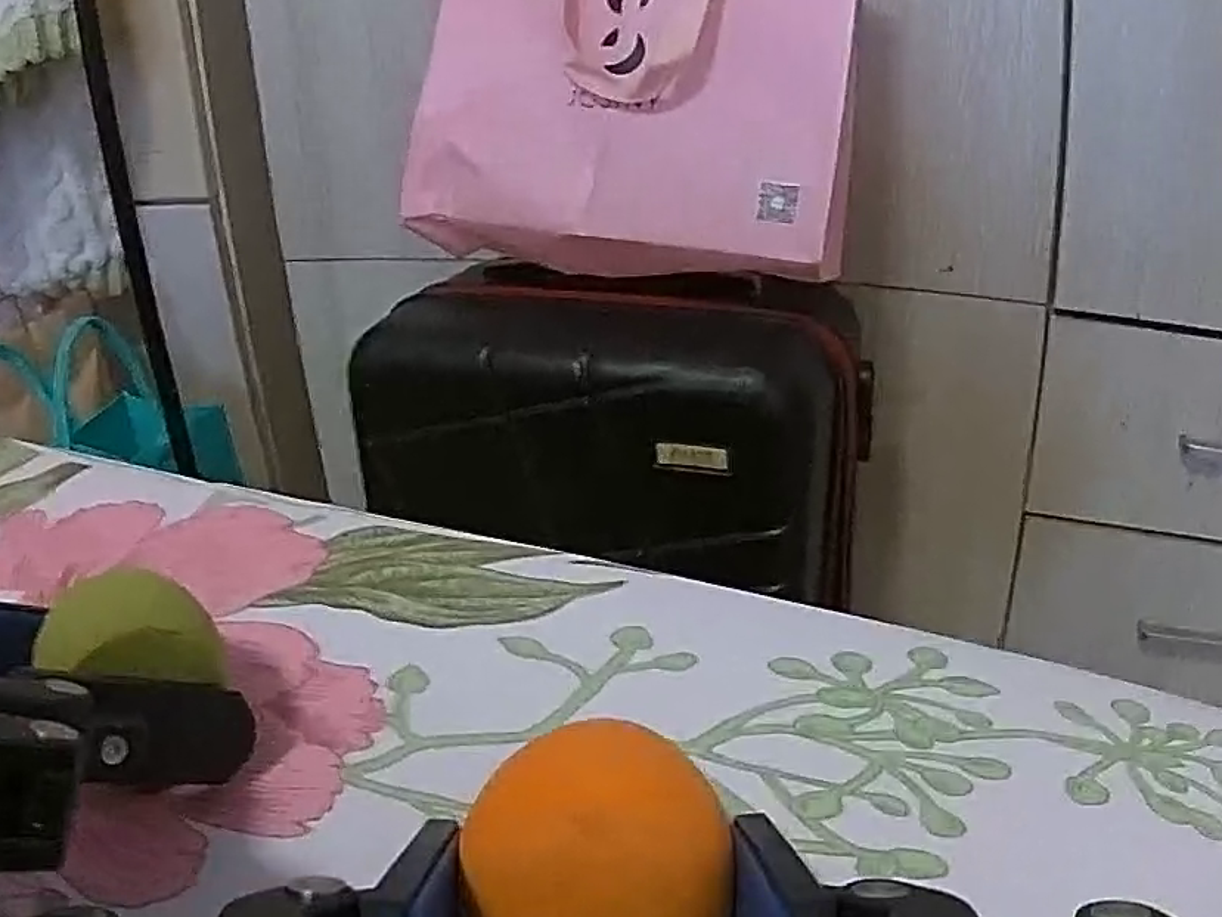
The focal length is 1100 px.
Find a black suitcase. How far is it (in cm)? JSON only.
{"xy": [687, 427], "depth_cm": 69.3}
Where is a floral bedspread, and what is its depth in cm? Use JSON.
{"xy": [391, 654], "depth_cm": 23.5}
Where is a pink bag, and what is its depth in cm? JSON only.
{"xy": [636, 93], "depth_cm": 68.1}
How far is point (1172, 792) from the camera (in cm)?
19.0
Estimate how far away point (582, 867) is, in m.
0.125
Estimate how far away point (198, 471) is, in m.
1.047
